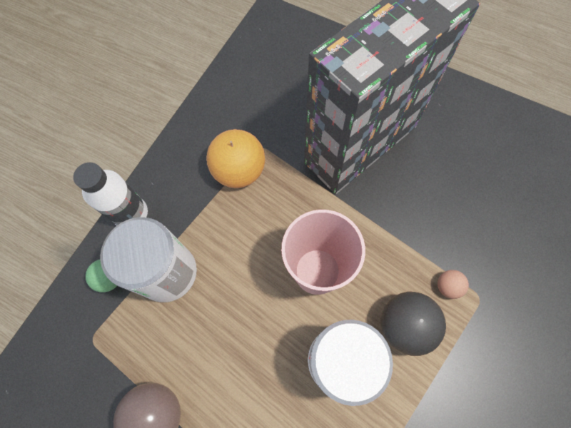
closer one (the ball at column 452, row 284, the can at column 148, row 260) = can
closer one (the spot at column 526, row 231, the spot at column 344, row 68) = spot at column 344, row 68
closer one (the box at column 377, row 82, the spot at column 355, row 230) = box at column 377, row 82
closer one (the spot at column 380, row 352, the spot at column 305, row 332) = spot at column 380, row 352
